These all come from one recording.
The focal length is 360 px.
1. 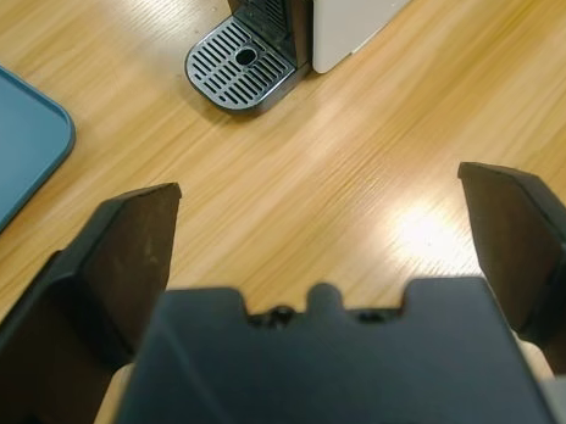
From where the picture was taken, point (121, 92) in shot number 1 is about 35.2 cm away.
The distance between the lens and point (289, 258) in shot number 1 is 30.6 cm.
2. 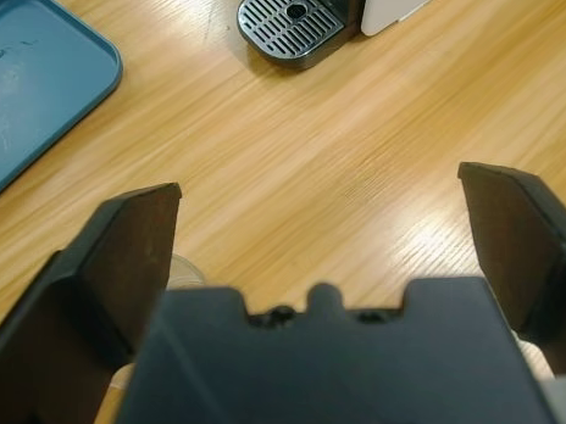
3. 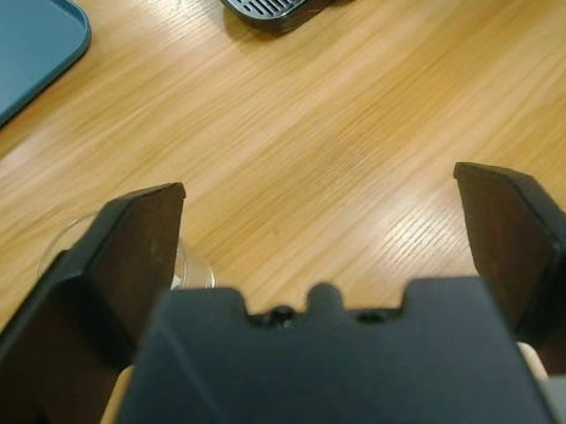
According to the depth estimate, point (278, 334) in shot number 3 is 5.4 cm from the camera.
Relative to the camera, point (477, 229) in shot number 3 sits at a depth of 10.8 cm.
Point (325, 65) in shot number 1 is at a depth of 33.1 cm.
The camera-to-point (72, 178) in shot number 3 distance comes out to 29.1 cm.
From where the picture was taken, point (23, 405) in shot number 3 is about 6.6 cm away.
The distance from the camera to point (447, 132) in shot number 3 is 29.8 cm.
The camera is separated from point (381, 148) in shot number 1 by 32.7 cm.
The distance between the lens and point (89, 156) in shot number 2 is 32.2 cm.
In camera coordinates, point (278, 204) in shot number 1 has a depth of 31.9 cm.
